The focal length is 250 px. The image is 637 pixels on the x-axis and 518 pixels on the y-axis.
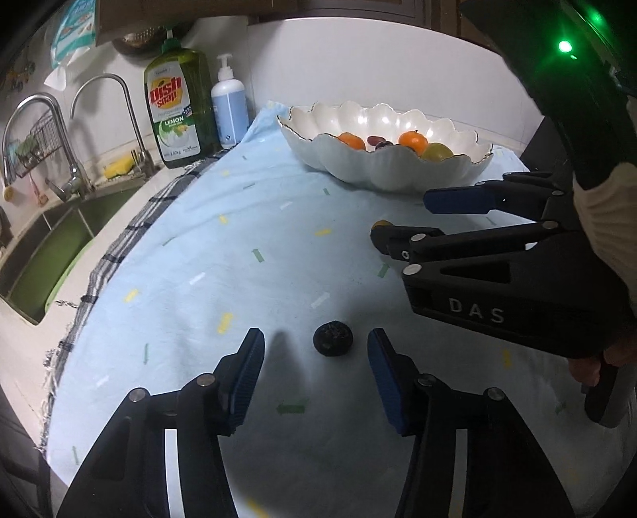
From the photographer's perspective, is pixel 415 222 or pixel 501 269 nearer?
pixel 501 269

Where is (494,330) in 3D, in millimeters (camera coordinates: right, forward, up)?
(56, 60, -19)

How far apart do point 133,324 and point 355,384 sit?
16.1cm

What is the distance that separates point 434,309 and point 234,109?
0.421 m

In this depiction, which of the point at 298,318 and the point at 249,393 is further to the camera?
the point at 298,318

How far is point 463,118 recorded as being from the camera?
1.174 ft

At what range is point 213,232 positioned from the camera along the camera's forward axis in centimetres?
21.0

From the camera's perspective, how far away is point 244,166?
317mm

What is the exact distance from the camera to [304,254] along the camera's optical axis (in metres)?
0.190

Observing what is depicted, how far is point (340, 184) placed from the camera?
10.38 inches

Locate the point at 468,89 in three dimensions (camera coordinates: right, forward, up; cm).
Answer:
(30.0, 30.7, 35.4)

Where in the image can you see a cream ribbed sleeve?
[609, 215]

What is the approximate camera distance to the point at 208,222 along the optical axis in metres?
0.222

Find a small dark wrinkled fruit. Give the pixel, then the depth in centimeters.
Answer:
(333, 338), 13.0 centimeters

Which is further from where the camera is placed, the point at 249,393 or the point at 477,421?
the point at 249,393

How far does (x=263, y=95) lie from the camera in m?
0.369

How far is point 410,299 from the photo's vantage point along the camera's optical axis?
8.7cm

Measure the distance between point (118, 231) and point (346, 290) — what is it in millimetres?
289

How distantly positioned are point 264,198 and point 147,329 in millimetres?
172
